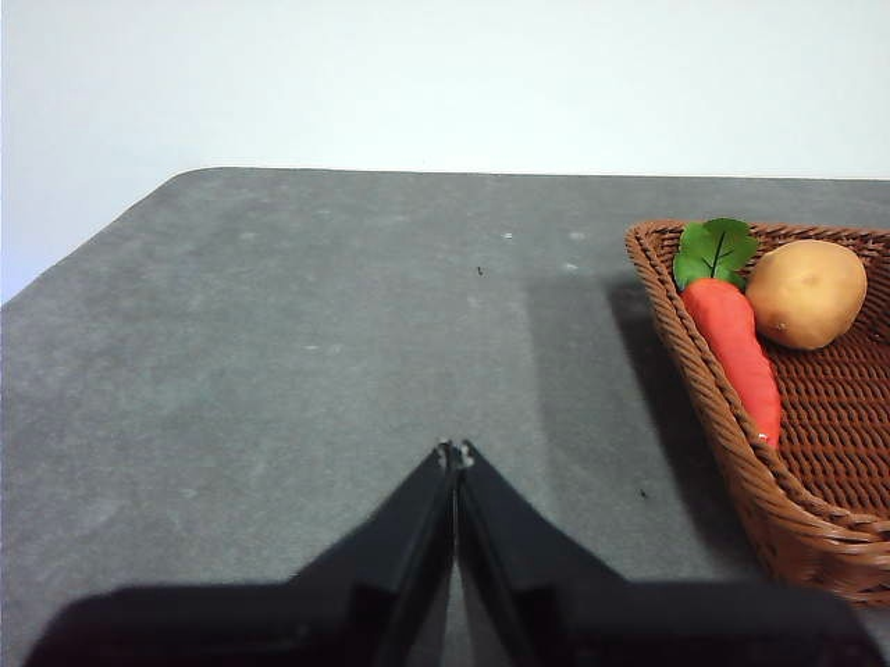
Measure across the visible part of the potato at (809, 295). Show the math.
Real size ≈ 6.6 cm
Edges: (791, 242), (827, 344)
Size in pixels = sqrt((827 - 791)^2 + (344 - 242)^2) = 108 px
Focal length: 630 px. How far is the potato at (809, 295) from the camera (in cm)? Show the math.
Distance from the camera = focal length * real size / size in pixels = 630 * 6.6 / 108 = 38.5 cm
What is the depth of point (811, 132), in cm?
71.9
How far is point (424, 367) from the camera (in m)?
0.386
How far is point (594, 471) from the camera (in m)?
0.311
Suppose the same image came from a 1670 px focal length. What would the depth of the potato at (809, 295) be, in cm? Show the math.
Distance from the camera = focal length * real size / size in pixels = 1670 * 6.6 / 108 = 102.1 cm
